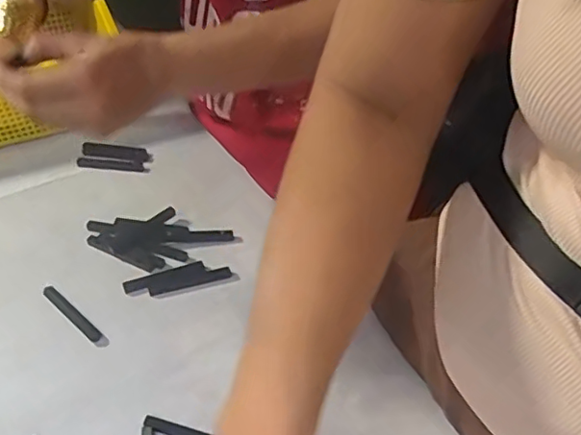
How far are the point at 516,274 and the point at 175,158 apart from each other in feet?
1.359

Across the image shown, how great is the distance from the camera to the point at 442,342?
375 millimetres

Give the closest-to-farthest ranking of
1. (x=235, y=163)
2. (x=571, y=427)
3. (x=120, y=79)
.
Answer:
(x=571, y=427)
(x=120, y=79)
(x=235, y=163)

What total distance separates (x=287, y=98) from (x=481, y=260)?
254 millimetres

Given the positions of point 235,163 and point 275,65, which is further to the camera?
point 235,163

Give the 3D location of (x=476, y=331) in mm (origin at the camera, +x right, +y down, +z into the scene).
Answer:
(100, 64, 338)

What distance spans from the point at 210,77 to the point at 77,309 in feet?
0.774

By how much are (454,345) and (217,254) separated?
0.259 m

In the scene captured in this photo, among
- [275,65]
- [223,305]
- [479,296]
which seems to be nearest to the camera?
[479,296]

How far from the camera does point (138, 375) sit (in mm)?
454

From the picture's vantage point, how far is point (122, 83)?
39.1 centimetres

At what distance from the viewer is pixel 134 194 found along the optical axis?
24.00 inches

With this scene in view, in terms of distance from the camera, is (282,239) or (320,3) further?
(320,3)

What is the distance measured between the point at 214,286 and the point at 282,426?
0.924 ft

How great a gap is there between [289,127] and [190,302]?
18.2 centimetres

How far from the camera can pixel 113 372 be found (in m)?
0.456

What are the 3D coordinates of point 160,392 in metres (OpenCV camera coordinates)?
(-0.103, 0.138, 0.442)

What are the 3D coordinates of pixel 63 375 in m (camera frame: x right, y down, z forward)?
(-0.186, 0.130, 0.451)

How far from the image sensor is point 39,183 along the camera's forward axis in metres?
0.616

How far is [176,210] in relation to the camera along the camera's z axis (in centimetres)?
57.8

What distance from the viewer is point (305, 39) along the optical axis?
0.432 metres

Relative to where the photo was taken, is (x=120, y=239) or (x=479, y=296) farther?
(x=120, y=239)

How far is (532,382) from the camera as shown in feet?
0.986
